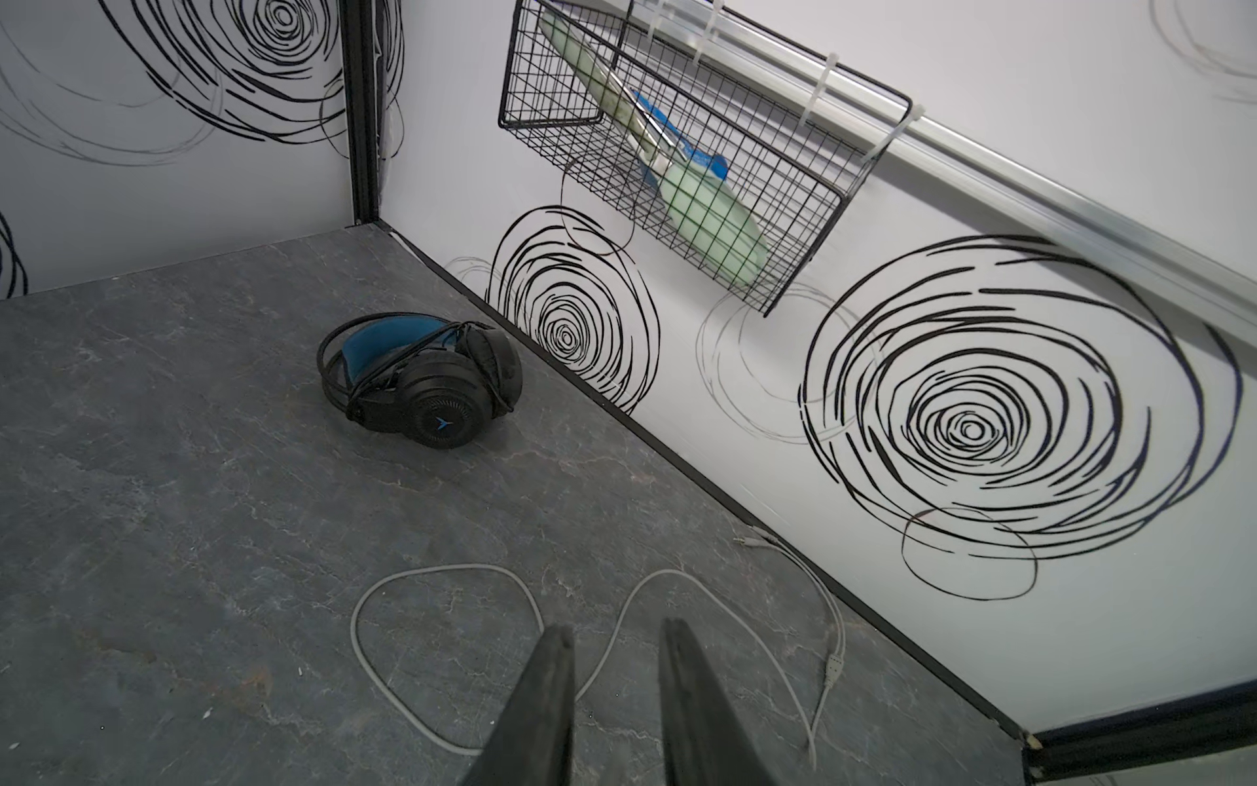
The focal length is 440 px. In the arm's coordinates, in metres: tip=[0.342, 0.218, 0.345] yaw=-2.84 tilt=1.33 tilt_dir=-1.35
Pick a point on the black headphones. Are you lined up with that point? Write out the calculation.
Black headphones: at (420, 381)
Going straight down, the gripper lands: below the picture
Gap right in the picture ≈ -0.116 m
Gap up in the picture ≈ 0.299 m
Picture right, in the arm's axes = (cos(yaw), sin(yaw)) = (cos(-2.84), sin(-2.84)) = (-0.955, -0.297)
Picture up, in the arm's axes = (-sin(yaw), cos(yaw)) = (0.297, -0.955)
Move = gap right × picture right + gap up × picture up = -0.116 × (-0.955, -0.297) + 0.299 × (0.297, -0.955) = (0.200, -0.251) m
Target = tip + move = (0.342, 0.218) + (0.200, -0.251) = (0.542, -0.033) m
Distance to move = √(0.200² + (-0.251)²) = 0.321 m
Lined up (within 0.02 m)? 0.321 ≥ 0.02, so no
